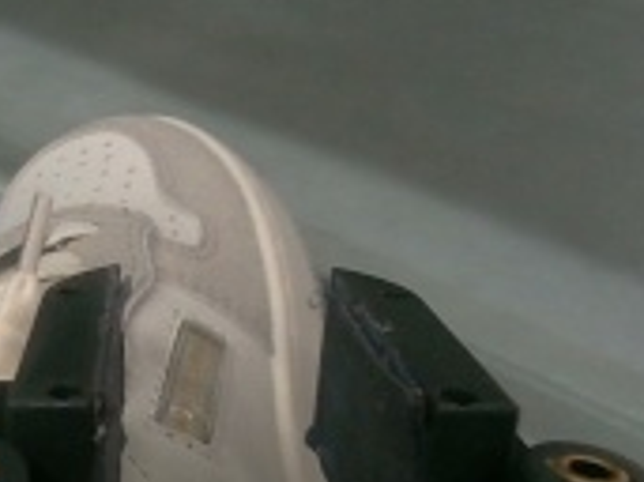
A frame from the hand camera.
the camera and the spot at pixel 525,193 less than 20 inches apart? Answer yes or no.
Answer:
yes
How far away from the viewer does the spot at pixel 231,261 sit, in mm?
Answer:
The camera is 140 millimetres from the spot at pixel 231,261.
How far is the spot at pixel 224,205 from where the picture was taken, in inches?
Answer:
I'd estimate 6.3 inches.
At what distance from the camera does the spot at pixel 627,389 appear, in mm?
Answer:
I'd say 207 millimetres.
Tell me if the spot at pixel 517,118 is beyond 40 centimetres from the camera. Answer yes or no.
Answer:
no
